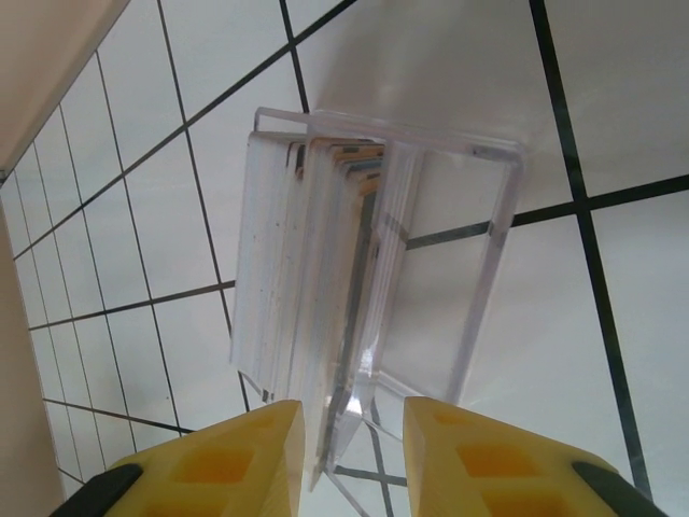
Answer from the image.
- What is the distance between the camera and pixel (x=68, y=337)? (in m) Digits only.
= 0.479
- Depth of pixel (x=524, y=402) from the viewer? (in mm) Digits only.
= 145
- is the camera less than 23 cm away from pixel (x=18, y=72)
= No.
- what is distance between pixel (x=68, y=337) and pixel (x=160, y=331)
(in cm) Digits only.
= 23.8
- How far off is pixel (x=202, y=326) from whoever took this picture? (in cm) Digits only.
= 27.7
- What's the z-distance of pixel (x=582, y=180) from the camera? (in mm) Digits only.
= 124
